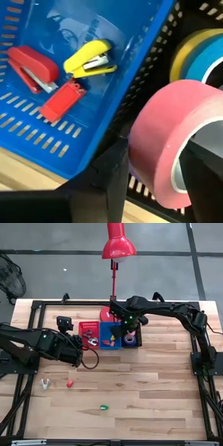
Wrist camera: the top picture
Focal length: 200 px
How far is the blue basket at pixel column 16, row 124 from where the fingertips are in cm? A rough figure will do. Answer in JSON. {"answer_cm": 12}
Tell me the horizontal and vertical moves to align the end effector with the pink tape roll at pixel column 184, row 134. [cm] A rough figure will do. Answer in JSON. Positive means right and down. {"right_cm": 1, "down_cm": -2}
